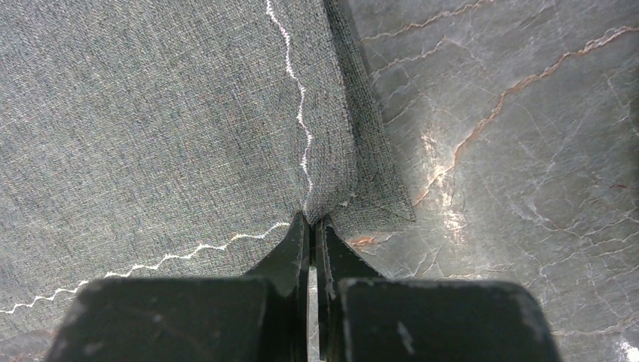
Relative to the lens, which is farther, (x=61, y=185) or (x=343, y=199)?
(x=61, y=185)

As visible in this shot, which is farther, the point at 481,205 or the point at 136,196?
the point at 136,196

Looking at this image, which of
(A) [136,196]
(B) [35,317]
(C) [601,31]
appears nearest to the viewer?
(C) [601,31]

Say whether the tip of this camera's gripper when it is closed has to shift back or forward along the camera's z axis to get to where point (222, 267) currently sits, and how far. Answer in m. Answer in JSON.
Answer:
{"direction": "forward", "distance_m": 0.030}

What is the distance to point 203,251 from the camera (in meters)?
0.178

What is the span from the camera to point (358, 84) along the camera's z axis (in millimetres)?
134

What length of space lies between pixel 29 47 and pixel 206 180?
105mm

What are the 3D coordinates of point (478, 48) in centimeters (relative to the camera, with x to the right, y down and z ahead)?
(6.1, -5.0, 12.2)

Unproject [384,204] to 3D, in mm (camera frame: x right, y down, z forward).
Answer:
(31, 10, 150)

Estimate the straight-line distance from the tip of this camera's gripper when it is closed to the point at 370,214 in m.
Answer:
0.026

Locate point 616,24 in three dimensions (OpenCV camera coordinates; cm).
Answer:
(10.3, -5.4, 11.2)

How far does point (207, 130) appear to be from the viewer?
0.503 feet

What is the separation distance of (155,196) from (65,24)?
0.089 meters

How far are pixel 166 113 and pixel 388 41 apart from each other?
4.16 inches

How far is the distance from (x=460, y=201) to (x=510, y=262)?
0.038 m

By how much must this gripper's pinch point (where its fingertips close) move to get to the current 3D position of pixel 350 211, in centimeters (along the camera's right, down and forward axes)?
(1.7, -0.3, 0.4)

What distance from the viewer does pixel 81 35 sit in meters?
0.150

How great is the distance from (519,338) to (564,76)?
0.127 metres

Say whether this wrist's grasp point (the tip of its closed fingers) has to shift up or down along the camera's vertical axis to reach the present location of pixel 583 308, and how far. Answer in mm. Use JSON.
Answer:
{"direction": "down", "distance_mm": 42}

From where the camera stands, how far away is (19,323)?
22.7 cm

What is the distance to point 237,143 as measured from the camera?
15.3 cm

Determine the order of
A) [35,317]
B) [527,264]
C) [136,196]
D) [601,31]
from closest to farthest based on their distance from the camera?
1. [601,31]
2. [527,264]
3. [136,196]
4. [35,317]

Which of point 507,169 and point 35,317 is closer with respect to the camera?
point 507,169

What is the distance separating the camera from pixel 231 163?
0.157m

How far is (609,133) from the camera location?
0.123 meters

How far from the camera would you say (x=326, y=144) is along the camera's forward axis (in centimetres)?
14.3

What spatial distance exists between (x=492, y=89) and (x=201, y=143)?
12.9 cm
